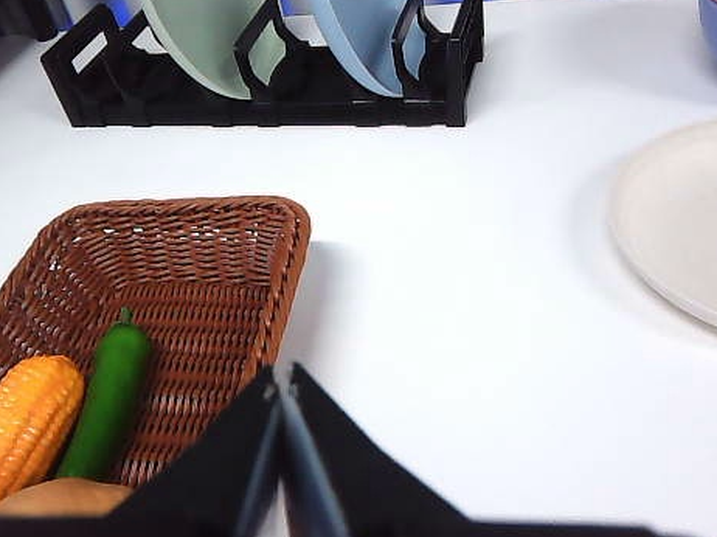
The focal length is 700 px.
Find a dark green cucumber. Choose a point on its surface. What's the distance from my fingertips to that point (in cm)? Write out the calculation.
Where the fingertips would meet: at (287, 415), depth ≈ 12.3 cm
Dark green cucumber: at (106, 398), depth ≈ 39.1 cm
Ahead = object depth - fingertip depth = 39.1 - 12.3 = 26.8 cm
Right of the fingertips ≈ -9.9 cm
Down from the fingertips ≈ 5.4 cm
Straight-line distance = √(ahead² + right² + down²) = √(26.8² + (-9.9)² + 5.4²) = 29.1 cm
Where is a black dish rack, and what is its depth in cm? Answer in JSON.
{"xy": [298, 103], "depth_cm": 63.7}
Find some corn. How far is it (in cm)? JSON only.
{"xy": [10, 436], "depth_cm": 36.0}
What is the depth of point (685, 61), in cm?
59.3
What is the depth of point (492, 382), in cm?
40.2
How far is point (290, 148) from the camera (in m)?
0.624
